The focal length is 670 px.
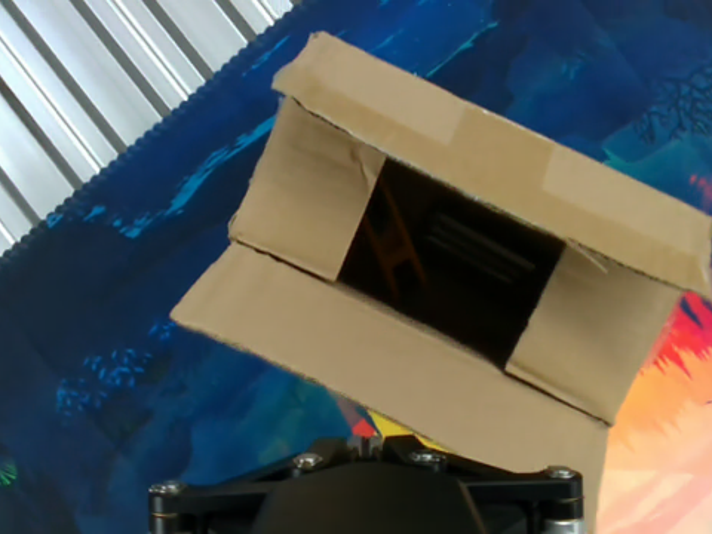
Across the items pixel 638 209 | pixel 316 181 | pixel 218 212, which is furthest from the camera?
pixel 218 212

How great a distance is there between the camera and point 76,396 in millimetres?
474

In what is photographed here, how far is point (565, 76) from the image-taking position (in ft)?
1.48

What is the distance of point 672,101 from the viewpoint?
17.59 inches

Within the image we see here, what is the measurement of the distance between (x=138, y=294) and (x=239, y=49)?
0.18 metres

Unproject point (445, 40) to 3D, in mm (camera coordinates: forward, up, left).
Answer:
(458, 154, -61)

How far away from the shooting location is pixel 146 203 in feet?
1.54

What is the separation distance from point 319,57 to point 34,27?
0.28 m

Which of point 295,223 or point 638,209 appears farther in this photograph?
point 295,223

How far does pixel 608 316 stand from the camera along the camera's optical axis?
31.3 cm

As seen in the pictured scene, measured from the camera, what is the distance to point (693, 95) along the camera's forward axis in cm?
44.6

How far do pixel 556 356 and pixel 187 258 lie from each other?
266 mm

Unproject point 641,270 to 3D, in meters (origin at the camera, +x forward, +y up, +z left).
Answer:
(0.271, -0.002, -0.116)

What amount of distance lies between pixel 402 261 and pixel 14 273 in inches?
10.75

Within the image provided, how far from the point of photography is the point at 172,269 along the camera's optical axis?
1.540 ft

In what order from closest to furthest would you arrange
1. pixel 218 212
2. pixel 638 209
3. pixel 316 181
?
pixel 638 209, pixel 316 181, pixel 218 212

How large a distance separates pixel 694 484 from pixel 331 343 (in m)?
0.30

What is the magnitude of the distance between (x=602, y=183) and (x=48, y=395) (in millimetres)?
391

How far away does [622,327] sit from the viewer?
31.3cm

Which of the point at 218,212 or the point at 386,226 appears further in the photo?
the point at 218,212

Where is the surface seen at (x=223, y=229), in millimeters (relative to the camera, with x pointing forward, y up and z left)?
(467, 26, 92)

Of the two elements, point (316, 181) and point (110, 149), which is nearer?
point (316, 181)

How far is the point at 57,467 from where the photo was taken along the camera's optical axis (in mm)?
474
